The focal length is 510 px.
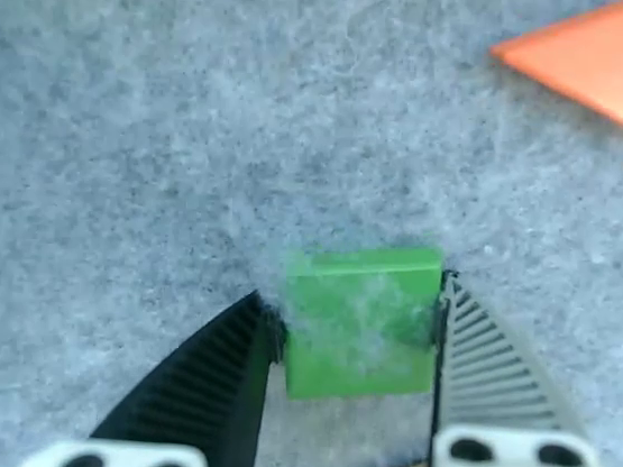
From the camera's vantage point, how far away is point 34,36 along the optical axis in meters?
0.094

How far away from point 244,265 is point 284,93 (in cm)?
4.0

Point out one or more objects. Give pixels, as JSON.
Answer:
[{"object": "green square", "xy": [362, 318]}]

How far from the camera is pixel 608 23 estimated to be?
8.8cm

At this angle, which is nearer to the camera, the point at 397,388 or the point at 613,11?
the point at 613,11

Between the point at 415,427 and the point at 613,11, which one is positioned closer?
the point at 613,11

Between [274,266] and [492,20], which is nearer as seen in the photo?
[492,20]

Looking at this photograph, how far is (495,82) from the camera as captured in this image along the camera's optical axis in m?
0.094

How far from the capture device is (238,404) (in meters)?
0.093

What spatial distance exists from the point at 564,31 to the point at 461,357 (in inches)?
2.44

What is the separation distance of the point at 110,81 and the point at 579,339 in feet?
0.389

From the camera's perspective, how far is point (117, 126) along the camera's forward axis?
0.101m

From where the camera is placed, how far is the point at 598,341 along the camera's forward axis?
0.399 ft

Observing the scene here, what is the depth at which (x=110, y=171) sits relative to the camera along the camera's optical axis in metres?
0.105

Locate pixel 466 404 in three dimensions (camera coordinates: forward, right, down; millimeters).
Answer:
(85, 26, 29)

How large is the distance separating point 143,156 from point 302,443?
0.087 meters

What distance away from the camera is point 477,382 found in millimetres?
89

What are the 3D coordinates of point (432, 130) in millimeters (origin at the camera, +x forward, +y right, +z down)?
(100, 24, -20)
